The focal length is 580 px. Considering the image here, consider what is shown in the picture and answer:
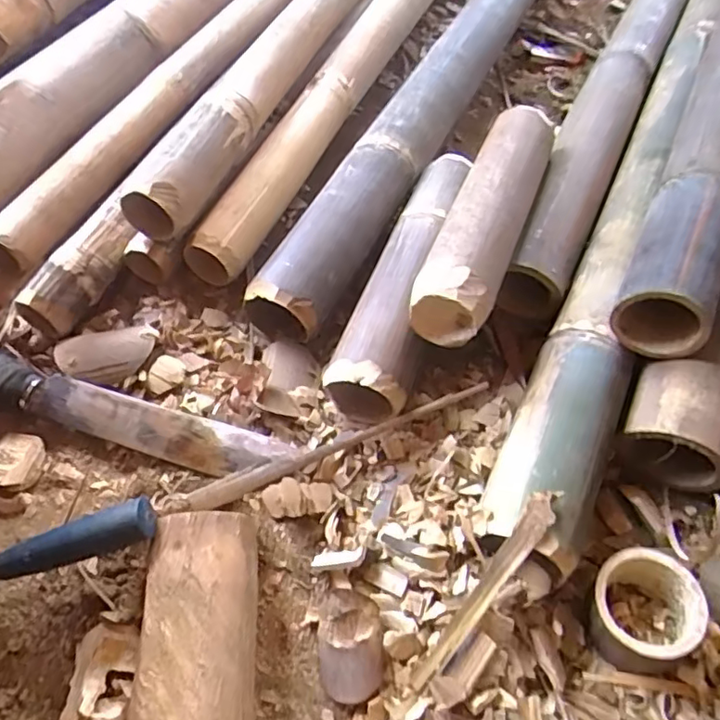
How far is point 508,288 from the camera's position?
1.662 ft

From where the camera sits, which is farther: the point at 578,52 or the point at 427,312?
the point at 578,52

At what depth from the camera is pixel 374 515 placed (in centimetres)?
41.6

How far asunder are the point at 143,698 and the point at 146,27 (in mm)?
647

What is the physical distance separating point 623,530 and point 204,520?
0.926 ft

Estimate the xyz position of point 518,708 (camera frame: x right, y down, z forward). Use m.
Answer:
(0.091, 0.201, 0.335)

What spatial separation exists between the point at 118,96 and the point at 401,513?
0.51 m

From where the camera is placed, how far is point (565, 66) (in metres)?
0.79

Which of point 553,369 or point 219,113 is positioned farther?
point 219,113

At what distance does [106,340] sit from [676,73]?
0.67m

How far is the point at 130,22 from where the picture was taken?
62.8 centimetres

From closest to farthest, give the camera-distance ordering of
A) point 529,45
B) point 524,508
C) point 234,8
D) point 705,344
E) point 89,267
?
1. point 524,508
2. point 705,344
3. point 89,267
4. point 234,8
5. point 529,45

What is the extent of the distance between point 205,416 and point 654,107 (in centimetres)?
57.9

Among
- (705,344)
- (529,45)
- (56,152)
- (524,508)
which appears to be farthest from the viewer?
(529,45)

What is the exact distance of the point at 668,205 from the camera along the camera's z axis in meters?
0.45

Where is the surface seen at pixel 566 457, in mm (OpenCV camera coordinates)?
(133, 63, 375)

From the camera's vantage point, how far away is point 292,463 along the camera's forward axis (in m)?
0.43

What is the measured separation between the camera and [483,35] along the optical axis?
69.8 cm

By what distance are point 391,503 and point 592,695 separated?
171 mm

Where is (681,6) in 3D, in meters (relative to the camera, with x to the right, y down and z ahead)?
(0.427, -0.470, 0.772)

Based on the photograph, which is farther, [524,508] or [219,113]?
[219,113]

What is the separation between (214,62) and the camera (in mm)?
667

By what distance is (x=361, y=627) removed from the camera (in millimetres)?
370
